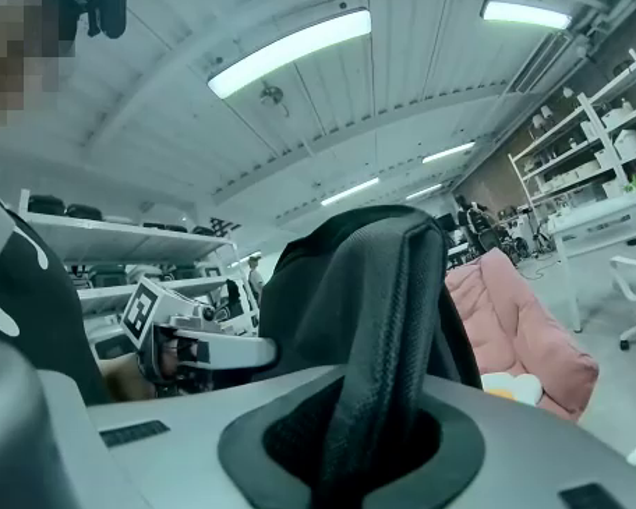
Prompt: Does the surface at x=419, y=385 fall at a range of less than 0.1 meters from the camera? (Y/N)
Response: Y

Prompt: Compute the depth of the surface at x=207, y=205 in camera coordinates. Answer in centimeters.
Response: About 309.2 centimeters

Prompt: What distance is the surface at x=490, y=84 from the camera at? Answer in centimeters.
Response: About 210.4 centimeters

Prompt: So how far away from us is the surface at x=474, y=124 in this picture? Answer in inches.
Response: About 125.1 inches

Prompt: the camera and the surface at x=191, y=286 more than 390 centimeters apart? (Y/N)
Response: N

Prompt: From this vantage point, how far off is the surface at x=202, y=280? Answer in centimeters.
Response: About 190.4 centimeters

